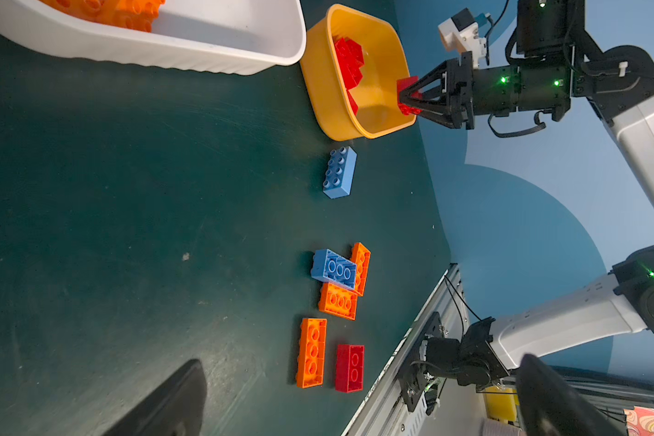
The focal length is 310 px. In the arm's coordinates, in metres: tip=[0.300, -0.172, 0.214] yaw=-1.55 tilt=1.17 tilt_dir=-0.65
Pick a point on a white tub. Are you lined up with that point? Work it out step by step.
White tub: pixel (230, 25)
Where the gripper would land if lowered vertically: (106, 325)
Offset right in the picture ≈ 0.043 m
Offset up in the picture ≈ 0.263 m
Picture right, in the arm's axes = (cos(yaw), sin(yaw)) = (cos(-1.55), sin(-1.55)) = (0.021, -1.000)
Picture up, in the arm's axes = (-sin(yaw), cos(yaw)) = (1.000, 0.021)
Move = offset right × picture right + offset up × picture up = 0.043 × (0.021, -1.000) + 0.263 × (1.000, 0.021) = (0.264, -0.037) m
Target = tip + move = (0.300, -0.172) + (0.264, -0.037) = (0.564, -0.209) m
Length of the move = √(0.264² + (-0.037)²) = 0.267 m
Lined up (within 0.02 m)? 0.267 ≥ 0.02, so no
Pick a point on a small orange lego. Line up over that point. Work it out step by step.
Small orange lego: pixel (313, 337)
Where the gripper would land if lowered vertically: (106, 325)
Offset right in the picture ≈ 0.197 m
Offset up in the picture ≈ -0.023 m
Picture right, in the arm's axes = (cos(yaw), sin(yaw)) = (cos(-1.55), sin(-1.55)) = (0.021, -1.000)
Picture up, in the arm's axes = (-sin(yaw), cos(yaw)) = (1.000, 0.021)
Move = offset right × picture right + offset up × picture up = 0.197 × (0.021, -1.000) + (-0.023) × (1.000, 0.021) = (-0.019, -0.197) m
Target = tip + move = (0.300, -0.172) + (-0.019, -0.197) = (0.281, -0.369) m
Length of the move = √((-0.019)² + (-0.197)²) = 0.198 m
Lined up to begin with (within 0.02 m)? 0.198 ≥ 0.02, so no
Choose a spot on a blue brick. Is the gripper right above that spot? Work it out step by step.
Blue brick: pixel (341, 165)
Where the gripper would land if lowered vertically: (106, 325)
Offset right in the picture ≈ 0.212 m
Offset up in the picture ≈ 0.170 m
Picture right, in the arm's axes = (cos(yaw), sin(yaw)) = (cos(-1.55), sin(-1.55)) = (0.021, -1.000)
Picture up, in the arm's axes = (-sin(yaw), cos(yaw)) = (1.000, 0.021)
Move = offset right × picture right + offset up × picture up = 0.212 × (0.021, -1.000) + 0.170 × (1.000, 0.021) = (0.174, -0.208) m
Target = tip + move = (0.300, -0.172) + (0.174, -0.208) = (0.474, -0.380) m
Length of the move = √(0.174² + (-0.208)²) = 0.271 m
Lined up (within 0.02 m)? 0.271 ≥ 0.02, so no
